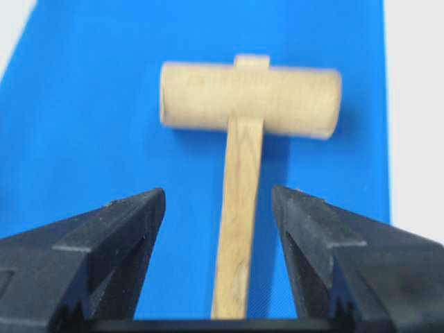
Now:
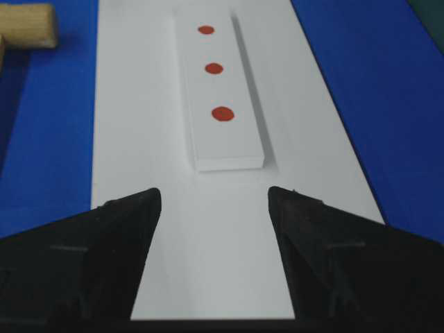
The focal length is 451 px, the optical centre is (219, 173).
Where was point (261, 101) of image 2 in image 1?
out of view
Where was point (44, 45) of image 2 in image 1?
[317, 135]
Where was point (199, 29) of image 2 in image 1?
out of view
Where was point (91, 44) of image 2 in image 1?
[382, 135]
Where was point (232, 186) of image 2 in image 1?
out of view
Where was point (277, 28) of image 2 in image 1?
out of view
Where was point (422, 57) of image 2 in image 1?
out of view
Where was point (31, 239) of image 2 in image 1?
on the gripper
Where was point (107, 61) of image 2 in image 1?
[413, 177]
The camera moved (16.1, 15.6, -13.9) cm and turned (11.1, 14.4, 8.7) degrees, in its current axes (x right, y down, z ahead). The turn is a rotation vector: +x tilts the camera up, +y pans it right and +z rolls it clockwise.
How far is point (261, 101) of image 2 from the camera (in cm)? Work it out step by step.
Same point in image 1: out of view, so can't triangulate
Depth by eye ≈ 41.9 cm
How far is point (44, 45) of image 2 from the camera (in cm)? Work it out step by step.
Same point in image 1: (317, 135)
Lens distortion: small
With the camera's turn undone = (317, 135) rotated by (-11.1, -14.4, -8.7) degrees = (202, 217)
Disparity in y = 217 − 45 = 172 px
Pixels from centre = 217 − 173 = 44 px
Depth = (focal length × move down − pixels from centre × move ahead) / disparity = (451 × 15.6 − 44 × (-13.9)) / 172 = (7035.6 − (-611.6)) / 172 = 7647.2 / 172 = 44.5 cm
